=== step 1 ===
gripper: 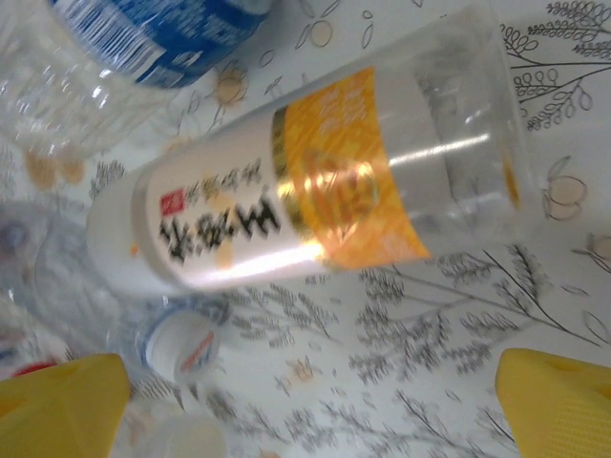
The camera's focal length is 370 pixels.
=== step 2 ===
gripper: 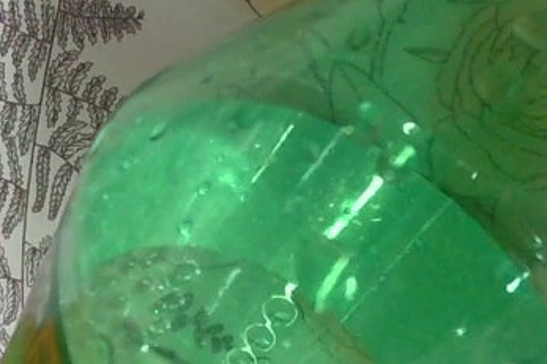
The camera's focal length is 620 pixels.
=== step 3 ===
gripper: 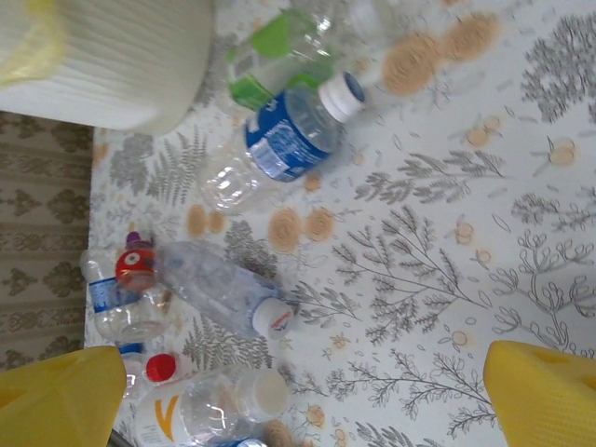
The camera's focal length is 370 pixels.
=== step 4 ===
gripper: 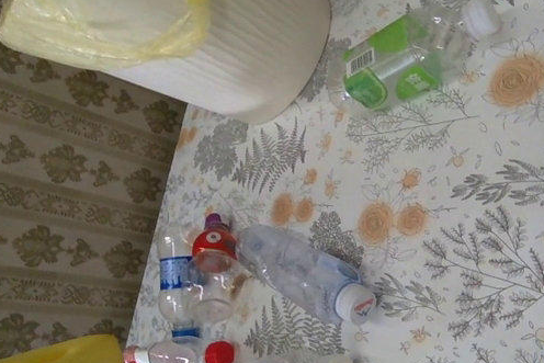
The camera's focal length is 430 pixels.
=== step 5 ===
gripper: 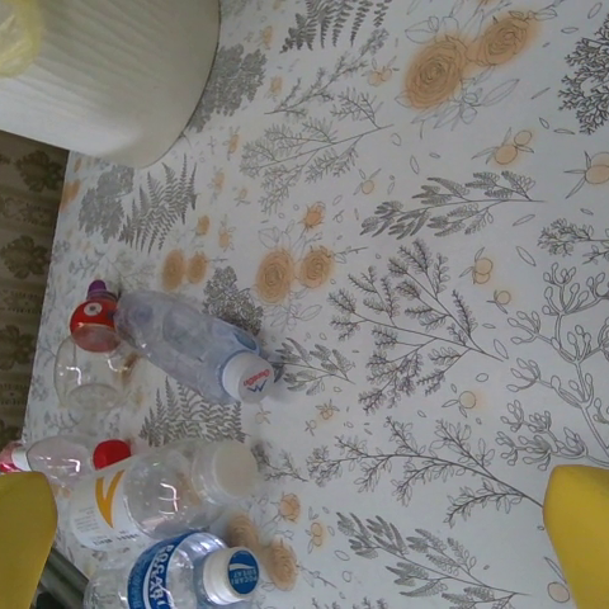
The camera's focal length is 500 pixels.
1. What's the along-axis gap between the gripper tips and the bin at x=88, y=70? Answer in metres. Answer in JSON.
{"estimate_m": 0.390}
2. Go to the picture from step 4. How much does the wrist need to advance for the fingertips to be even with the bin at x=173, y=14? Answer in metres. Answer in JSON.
{"estimate_m": 0.370}
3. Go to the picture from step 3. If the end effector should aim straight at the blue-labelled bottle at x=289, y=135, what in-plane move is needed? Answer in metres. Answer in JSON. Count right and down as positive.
{"right_m": -0.008, "down_m": -0.018}
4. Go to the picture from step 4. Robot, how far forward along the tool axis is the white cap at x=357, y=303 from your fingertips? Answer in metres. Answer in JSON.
{"estimate_m": 0.209}
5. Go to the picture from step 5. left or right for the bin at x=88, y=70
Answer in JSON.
{"estimate": "left"}
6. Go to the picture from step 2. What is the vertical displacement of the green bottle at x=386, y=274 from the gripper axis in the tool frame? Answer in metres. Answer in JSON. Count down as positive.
{"down_m": -0.017}
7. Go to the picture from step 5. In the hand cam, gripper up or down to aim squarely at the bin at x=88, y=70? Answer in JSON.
{"estimate": "up"}
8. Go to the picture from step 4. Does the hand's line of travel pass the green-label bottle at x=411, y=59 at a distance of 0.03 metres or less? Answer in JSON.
{"estimate": false}
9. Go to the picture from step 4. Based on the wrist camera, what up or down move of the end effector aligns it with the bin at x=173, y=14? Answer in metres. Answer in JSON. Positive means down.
{"down_m": -0.052}
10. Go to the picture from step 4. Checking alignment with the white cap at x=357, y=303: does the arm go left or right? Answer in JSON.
{"estimate": "right"}
